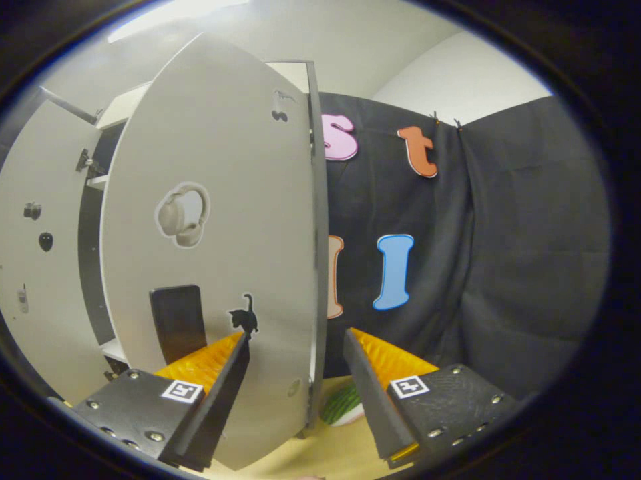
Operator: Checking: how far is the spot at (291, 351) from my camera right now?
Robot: 23.7 cm
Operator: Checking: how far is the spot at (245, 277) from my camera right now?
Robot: 18.1 cm
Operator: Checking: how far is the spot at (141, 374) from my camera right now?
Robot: 5.1 cm
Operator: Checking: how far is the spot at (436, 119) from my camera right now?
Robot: 82.1 cm
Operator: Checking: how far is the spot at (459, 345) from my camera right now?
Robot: 76.0 cm
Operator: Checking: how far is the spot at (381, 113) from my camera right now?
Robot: 74.8 cm
